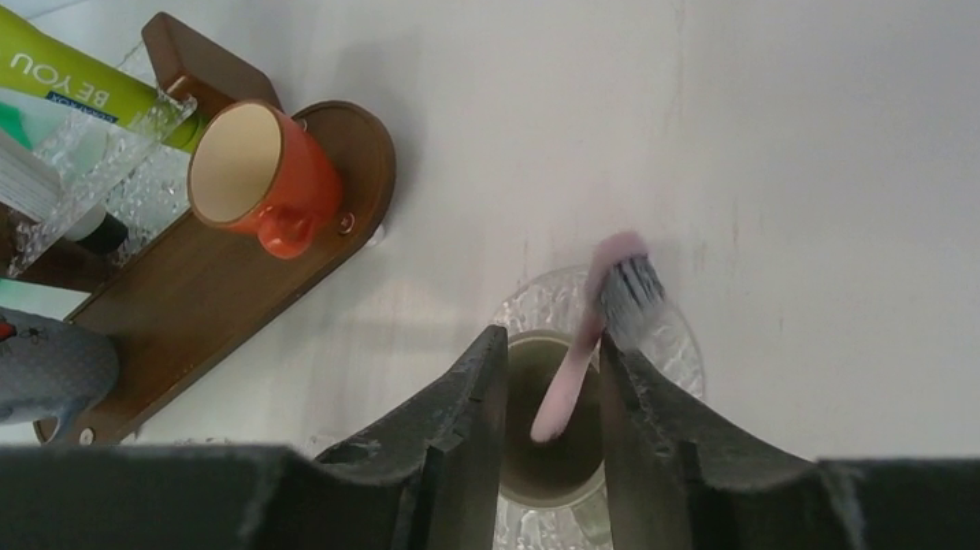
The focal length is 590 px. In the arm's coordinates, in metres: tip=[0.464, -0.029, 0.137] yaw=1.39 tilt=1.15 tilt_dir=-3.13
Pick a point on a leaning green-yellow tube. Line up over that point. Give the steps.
Leaning green-yellow tube: at (58, 71)
Spot straight below the gripper: (666, 365)
Gap right in the picture ≈ -0.292 m
Gap up in the picture ≈ 0.152 m
Picture right, in the arm's axes = (cos(yaw), sin(yaw)) = (cos(1.39), sin(1.39)) = (0.180, 0.984)
Picture up, in the arm's axes = (-sin(yaw), cos(yaw)) = (-0.984, 0.180)
Move = gap right · picture right + gap up · picture up = -0.292 · (0.180, 0.984) + 0.152 · (-0.984, 0.180) = (-0.202, -0.260) m
Target = tip + move = (0.464, -0.029) + (-0.202, -0.260) = (0.262, -0.289) m
Length of the move = √((-0.202)² + (-0.260)²) = 0.329 m
Lined up before moving (within 0.02 m)? 0.329 ≥ 0.02, so no
